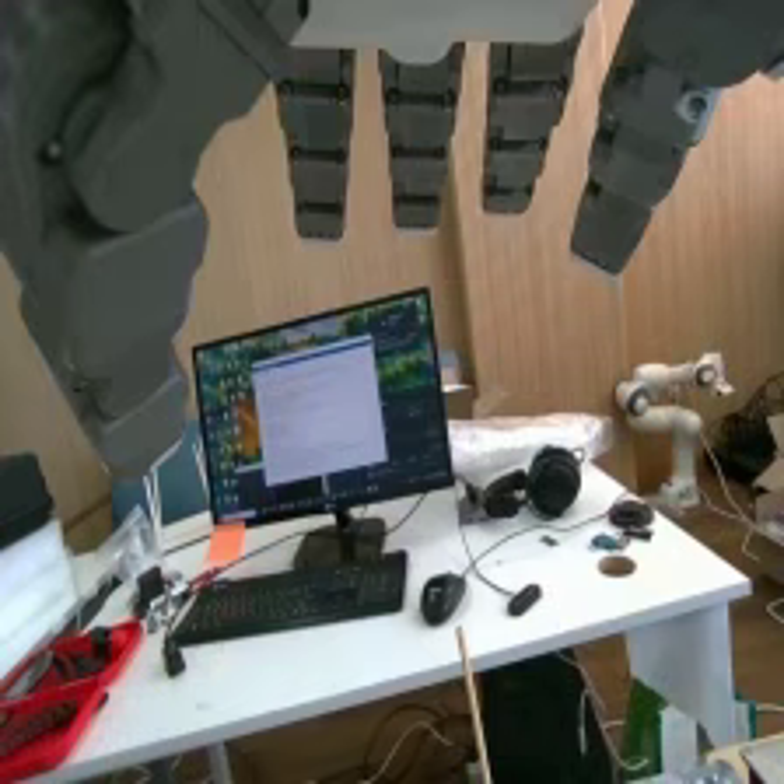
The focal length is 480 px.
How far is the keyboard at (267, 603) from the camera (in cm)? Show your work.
True span ~ 43.0 cm
Edge pixels: (186, 617), (404, 581)
Span in pixels = sqrt((404 - 186)**2 + (617 - 581)**2) = 221 px
Distance = focal length * true span / span in pixels = 480 * 43.0 / 221 = 93.4 cm
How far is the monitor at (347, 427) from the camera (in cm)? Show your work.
True span ~ 54.1 cm
Edge pixels: (203, 446), (443, 416)
Span in pixels = sqrt((443 - 203)**2 + (446 - 416)**2) = 242 px
Distance = focal length * true span / span in pixels = 480 * 54.1 / 242 = 107.3 cm
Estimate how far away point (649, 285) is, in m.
2.65
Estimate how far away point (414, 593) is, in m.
0.87
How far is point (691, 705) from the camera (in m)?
0.75
